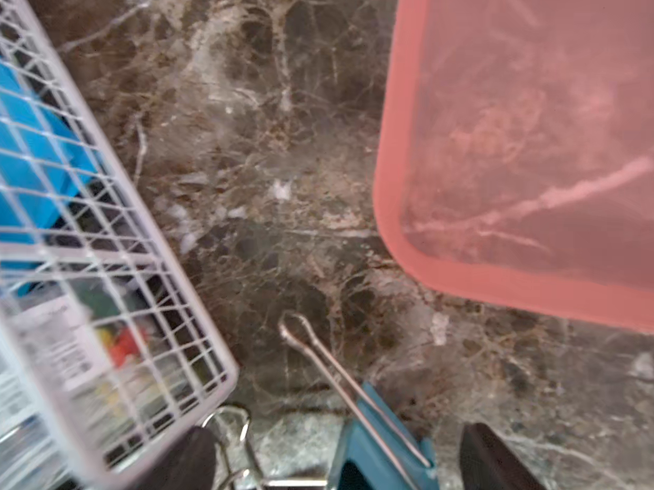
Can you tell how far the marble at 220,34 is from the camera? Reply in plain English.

It's 14.4 centimetres away.

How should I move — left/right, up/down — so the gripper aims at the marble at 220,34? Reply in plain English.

The move is 4.8 centimetres to the left and 9.5 centimetres up.

